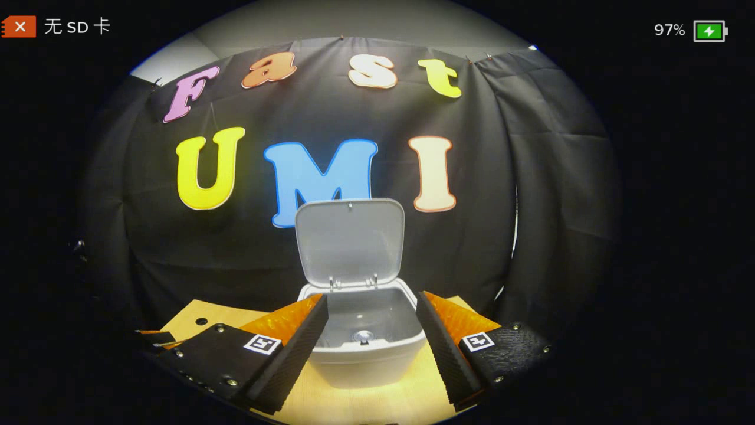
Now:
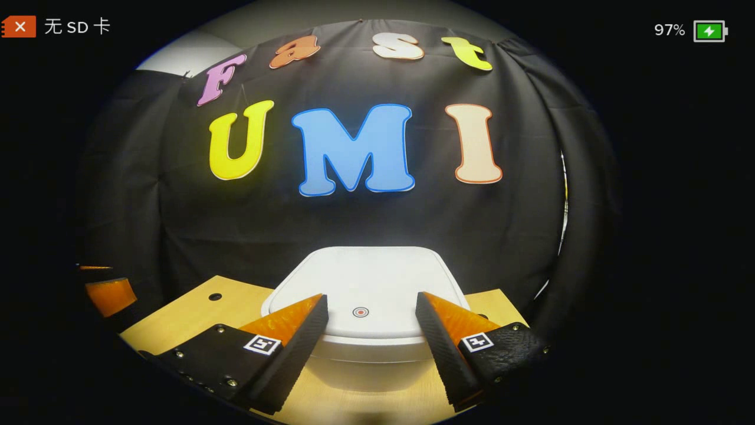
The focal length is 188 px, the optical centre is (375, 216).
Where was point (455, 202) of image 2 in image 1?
[413, 228]
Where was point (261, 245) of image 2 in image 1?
[239, 271]
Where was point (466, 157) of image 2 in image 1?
[424, 189]
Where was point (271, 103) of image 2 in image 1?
[242, 130]
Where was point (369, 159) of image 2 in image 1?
[337, 193]
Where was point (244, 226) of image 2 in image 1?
[220, 254]
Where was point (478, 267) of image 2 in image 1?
[435, 280]
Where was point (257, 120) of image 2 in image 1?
[227, 149]
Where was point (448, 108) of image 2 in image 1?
[412, 141]
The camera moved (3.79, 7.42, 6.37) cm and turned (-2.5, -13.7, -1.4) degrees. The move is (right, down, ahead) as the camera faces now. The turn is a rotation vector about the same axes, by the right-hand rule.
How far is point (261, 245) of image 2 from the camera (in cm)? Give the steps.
Same point in image 1: (239, 271)
Lens distortion: too large to triangulate
Estimated depth ≈ 54.7 cm
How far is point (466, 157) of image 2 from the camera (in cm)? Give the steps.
Same point in image 1: (424, 189)
Lens distortion: too large to triangulate
Estimated depth ≈ 50.4 cm
